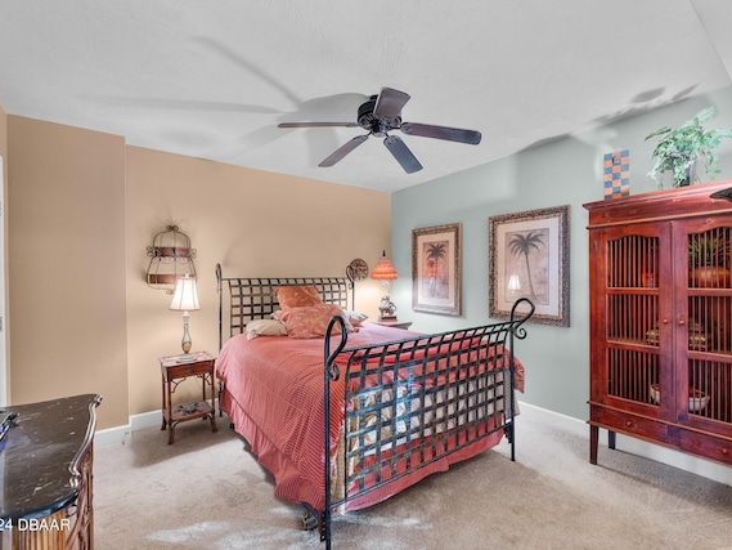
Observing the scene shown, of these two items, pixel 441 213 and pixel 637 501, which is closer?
pixel 637 501

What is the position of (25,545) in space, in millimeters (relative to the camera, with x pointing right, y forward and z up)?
(-935, 1003, -742)

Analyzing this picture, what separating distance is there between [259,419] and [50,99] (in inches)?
110

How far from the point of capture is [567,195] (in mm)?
3300

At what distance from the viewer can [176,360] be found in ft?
11.2

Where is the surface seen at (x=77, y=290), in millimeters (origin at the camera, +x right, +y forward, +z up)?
(-2480, 3133, -133)

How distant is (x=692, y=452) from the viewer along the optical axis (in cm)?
218

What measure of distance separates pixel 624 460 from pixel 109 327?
14.7 ft

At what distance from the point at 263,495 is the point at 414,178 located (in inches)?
151

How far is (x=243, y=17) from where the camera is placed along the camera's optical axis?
1.78 m

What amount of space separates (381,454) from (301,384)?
0.64 meters

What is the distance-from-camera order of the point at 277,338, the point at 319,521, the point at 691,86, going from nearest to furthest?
the point at 319,521 → the point at 691,86 → the point at 277,338

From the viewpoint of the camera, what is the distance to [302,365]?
7.96 feet

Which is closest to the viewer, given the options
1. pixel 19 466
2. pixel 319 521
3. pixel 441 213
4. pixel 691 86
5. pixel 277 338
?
pixel 19 466

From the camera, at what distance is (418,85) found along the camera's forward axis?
238 centimetres

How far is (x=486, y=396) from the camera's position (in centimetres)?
269

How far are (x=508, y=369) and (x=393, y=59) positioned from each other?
2395mm

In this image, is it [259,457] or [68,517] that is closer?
[68,517]

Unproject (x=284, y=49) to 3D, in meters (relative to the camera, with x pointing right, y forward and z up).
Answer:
(-0.46, 2.02, 1.27)

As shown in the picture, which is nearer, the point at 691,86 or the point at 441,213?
the point at 691,86

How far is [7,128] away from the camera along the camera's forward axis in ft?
9.46

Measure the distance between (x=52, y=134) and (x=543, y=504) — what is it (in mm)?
4678

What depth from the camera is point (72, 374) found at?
122 inches
